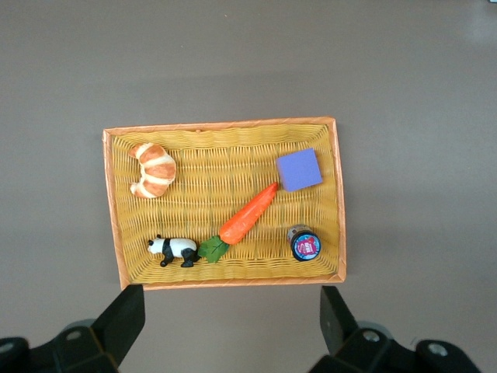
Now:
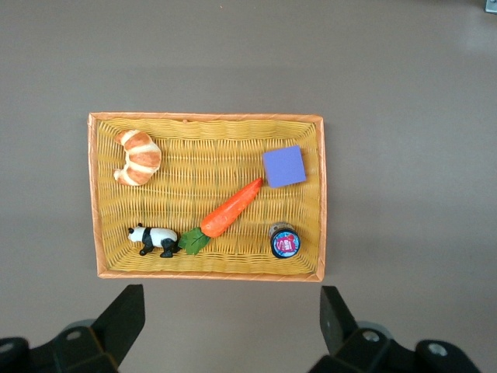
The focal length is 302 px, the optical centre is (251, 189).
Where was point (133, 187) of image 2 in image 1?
[149, 199]
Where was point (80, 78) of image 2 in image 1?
[91, 95]
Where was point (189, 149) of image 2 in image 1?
[203, 158]
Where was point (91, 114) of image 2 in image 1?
[105, 130]
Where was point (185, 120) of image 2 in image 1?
[198, 130]
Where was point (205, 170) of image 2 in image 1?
[220, 178]
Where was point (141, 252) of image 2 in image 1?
[162, 264]
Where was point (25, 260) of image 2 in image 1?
[47, 278]
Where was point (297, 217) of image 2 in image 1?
[315, 218]
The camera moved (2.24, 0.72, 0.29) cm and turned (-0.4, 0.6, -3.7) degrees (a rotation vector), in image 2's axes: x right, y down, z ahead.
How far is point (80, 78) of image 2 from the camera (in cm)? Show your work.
Same point in image 1: (91, 95)
Lens distortion: small
Without the rotation = (91, 95) rotated by (0.4, -0.6, 3.7) degrees = (93, 82)
Parallax in x = 93 - 80 = 13 px
Pixels from centre = 93 - 251 = -158 px
Depth = (focal length × move right - pixels from centre × move ahead) / parallax = (302 × 2.24 - (-158) × 0.29) / 13 = (676.48 - (-45.82)) / 13 = 722.3 / 13 = 55.6 cm
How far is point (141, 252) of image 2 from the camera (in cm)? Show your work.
Same point in image 1: (162, 264)
Lens distortion: small
Without the rotation = (162, 264) rotated by (0.4, -0.6, 3.7) degrees = (154, 256)
Parallax in x = 154 - 141 = 13 px
Pixels from centre = 154 - 251 = -97 px
Depth = (focal length × move right - pixels from centre × move ahead) / parallax = (302 × 2.24 - (-97) × 0.29) / 13 = (676.48 - (-28.13)) / 13 = 704.61 / 13 = 54.2 cm
